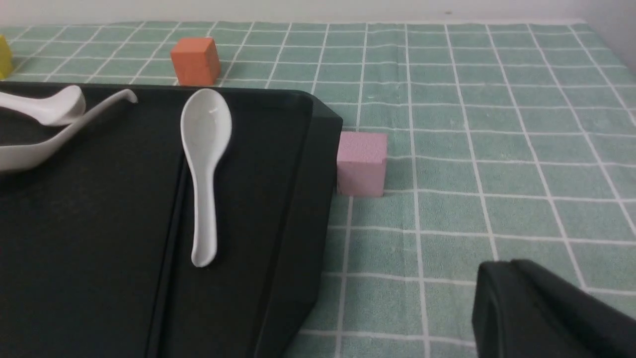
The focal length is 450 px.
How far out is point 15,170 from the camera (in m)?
0.34

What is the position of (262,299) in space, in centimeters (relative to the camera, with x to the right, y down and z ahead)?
(-3.2, 6.7, 26.1)

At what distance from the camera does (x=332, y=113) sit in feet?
1.20

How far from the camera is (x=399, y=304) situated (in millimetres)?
261

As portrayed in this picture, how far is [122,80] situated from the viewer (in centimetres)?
45.6

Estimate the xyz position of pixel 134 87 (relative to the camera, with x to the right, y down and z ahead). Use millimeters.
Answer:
(-168, -88, 414)

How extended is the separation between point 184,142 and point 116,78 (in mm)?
175

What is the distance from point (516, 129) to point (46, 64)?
0.48 m

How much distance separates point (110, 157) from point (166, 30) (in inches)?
9.73

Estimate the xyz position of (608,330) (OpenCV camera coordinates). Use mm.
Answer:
(54, 27, 83)

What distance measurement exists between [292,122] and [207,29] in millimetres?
234

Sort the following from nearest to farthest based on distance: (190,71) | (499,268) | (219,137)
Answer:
(499,268) < (219,137) < (190,71)

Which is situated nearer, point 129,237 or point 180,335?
point 180,335

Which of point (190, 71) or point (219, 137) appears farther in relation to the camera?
point (190, 71)

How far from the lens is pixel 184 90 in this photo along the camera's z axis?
416 mm

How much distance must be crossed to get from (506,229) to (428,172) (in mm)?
72

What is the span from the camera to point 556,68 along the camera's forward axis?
1.495ft

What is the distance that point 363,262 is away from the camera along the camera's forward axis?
0.28 m

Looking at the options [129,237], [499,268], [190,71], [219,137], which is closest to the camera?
[499,268]

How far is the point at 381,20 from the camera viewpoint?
1.832 feet

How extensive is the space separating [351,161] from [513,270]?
205mm

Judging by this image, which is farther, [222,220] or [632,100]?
[632,100]

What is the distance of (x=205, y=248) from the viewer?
28.3 centimetres
